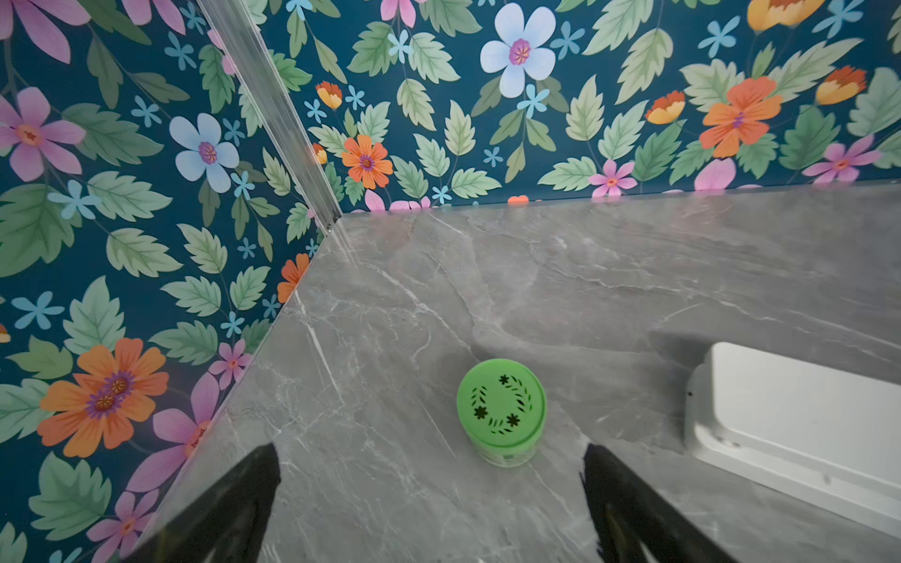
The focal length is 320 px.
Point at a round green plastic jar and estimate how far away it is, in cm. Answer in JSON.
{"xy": [502, 414], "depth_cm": 23.7}
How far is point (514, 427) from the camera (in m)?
0.230
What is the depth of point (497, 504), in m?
0.243
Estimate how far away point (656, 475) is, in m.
0.233
